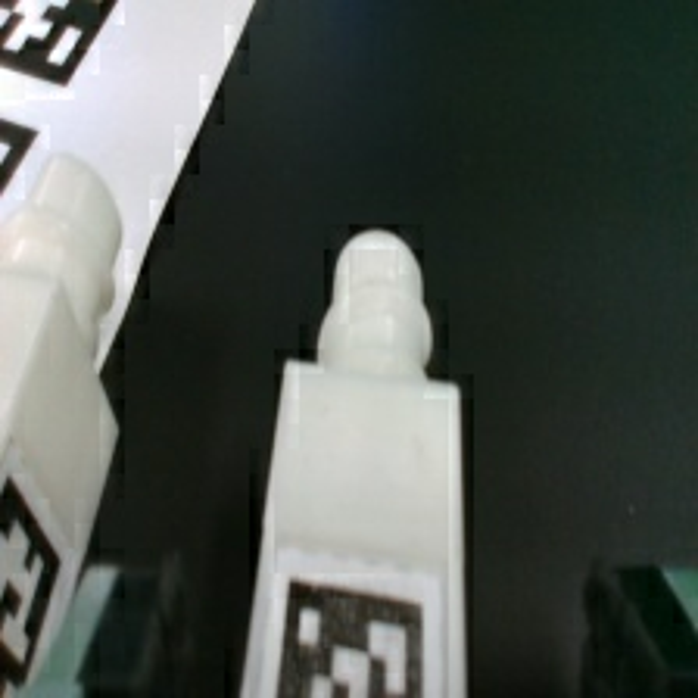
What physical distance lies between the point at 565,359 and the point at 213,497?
8.7 centimetres

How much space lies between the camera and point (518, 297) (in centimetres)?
13.1

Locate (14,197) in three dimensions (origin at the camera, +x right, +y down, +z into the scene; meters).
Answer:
(-0.098, -0.024, 0.142)

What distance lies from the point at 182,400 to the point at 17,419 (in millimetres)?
39

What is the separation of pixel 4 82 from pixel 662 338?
203 millimetres

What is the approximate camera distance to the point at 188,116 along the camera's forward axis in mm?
157

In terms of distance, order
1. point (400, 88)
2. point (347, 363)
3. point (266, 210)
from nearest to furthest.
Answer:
point (347, 363) < point (266, 210) < point (400, 88)

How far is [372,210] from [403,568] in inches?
3.19

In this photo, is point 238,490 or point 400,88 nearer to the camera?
point 238,490

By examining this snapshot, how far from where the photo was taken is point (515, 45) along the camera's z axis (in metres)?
0.172

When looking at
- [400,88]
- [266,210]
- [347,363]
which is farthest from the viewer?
[400,88]

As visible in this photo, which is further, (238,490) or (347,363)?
(238,490)

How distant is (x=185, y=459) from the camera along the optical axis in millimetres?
113

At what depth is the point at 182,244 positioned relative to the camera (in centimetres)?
13.7

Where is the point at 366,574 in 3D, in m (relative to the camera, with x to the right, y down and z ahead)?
(0.002, 0.019, 0.071)

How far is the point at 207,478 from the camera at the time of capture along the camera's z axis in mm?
111

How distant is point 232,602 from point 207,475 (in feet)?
0.061

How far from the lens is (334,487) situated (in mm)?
76

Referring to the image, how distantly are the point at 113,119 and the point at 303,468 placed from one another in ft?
0.377

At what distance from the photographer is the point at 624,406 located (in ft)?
0.390

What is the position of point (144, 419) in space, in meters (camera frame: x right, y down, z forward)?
(-0.049, 0.010, 0.116)

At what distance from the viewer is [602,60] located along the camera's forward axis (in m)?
0.169

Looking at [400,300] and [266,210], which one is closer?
[400,300]
